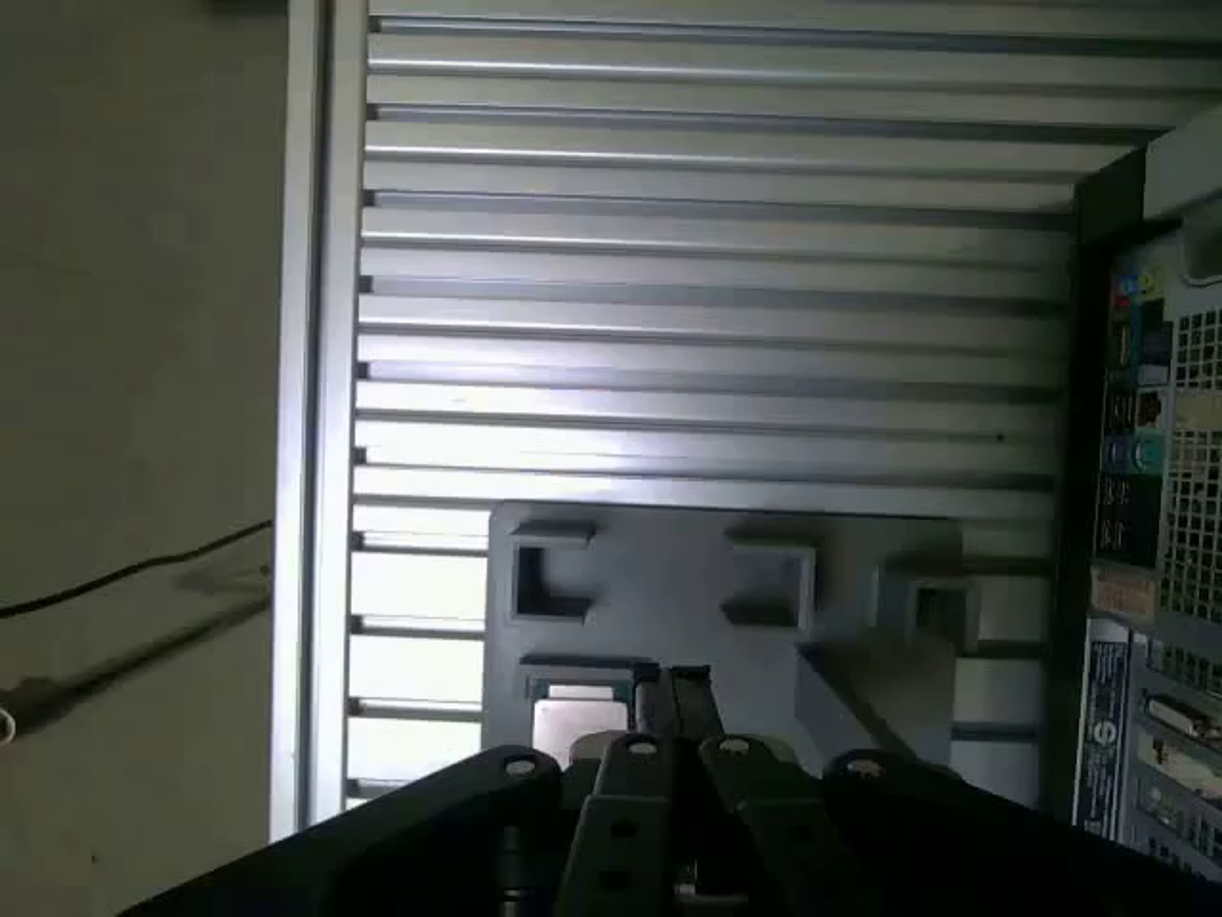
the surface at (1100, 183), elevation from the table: 29 mm.
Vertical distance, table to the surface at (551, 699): 21 mm.
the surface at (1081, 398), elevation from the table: 15 mm.
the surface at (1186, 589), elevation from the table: 70 mm.
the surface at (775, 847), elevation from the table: 263 mm.
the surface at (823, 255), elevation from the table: 0 mm.
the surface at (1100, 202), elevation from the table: 30 mm.
